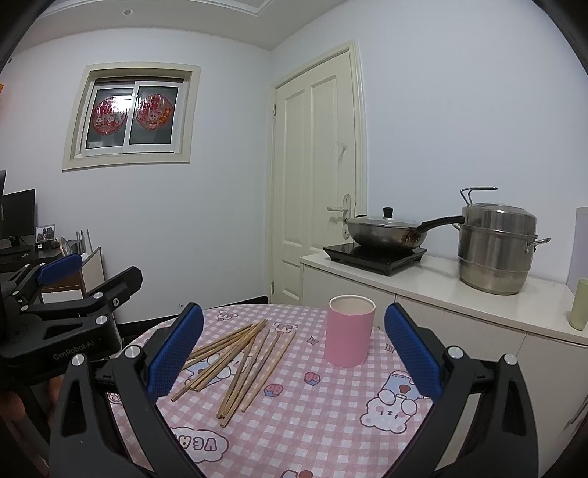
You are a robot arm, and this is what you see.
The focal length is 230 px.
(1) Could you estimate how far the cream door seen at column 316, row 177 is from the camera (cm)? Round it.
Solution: 143
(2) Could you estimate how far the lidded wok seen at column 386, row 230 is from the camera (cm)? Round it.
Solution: 68
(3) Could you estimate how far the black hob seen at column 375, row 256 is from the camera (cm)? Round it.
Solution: 71
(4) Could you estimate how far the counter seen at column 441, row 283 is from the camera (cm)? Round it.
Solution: 54
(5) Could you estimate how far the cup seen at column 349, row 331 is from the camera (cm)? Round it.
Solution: 33
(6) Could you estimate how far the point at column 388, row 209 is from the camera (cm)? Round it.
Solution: 79
